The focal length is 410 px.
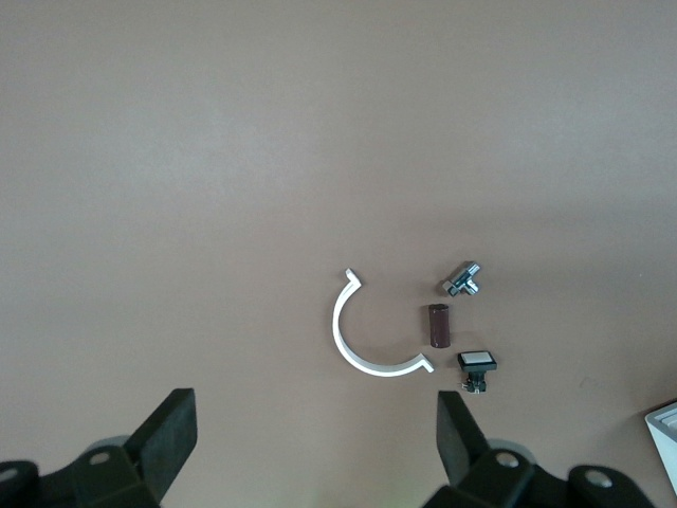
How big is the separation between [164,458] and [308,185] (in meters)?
0.499

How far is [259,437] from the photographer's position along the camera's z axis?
26.41 inches

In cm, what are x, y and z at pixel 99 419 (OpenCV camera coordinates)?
(-40.0, 26.6, 67.1)

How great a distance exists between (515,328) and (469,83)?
36.8cm

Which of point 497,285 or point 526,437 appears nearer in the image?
point 497,285

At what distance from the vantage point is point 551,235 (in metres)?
0.601

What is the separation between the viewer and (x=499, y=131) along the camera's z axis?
576 mm

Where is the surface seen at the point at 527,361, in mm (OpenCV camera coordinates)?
(290, 161, 637)

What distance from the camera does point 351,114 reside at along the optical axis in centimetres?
57.6

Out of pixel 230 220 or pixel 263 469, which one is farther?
pixel 263 469

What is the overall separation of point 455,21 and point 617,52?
0.738 ft

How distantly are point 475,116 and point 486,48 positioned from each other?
91 mm

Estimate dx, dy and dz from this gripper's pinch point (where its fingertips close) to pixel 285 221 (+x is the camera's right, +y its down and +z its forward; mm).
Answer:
(-73, -116, 441)

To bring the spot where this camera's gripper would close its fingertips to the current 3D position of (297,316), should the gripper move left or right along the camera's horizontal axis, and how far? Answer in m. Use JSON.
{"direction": "left", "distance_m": 0.057}

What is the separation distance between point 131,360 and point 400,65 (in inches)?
23.81

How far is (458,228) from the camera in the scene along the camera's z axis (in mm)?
602

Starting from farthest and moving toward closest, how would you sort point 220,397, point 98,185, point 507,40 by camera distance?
point 220,397
point 98,185
point 507,40

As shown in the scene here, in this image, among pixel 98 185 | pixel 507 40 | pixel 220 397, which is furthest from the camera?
pixel 220 397

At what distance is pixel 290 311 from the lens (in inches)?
24.82

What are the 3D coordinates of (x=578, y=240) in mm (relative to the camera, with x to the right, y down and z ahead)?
(349, -26, 601)

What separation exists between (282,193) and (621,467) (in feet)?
2.302

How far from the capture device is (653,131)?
57.2cm

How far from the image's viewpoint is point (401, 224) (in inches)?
23.73

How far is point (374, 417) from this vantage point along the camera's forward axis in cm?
66.0

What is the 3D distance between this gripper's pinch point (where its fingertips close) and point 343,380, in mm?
502

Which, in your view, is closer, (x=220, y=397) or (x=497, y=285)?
(x=497, y=285)

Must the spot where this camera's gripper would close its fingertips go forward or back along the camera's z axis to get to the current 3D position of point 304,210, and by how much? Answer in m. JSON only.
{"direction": "forward", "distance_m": 0.438}
